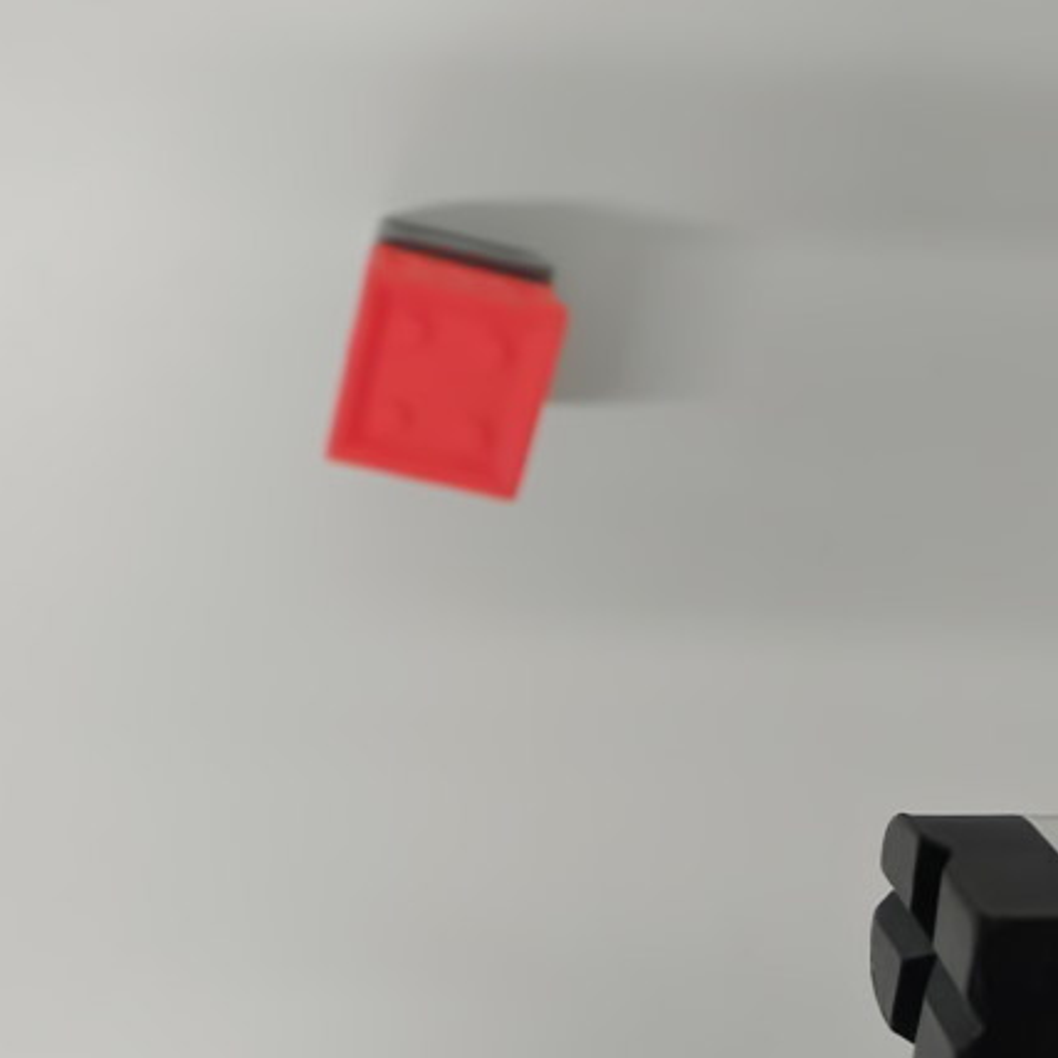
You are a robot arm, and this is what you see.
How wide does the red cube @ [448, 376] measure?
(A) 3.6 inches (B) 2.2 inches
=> B
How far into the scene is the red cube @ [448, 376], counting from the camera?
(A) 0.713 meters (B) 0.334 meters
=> B
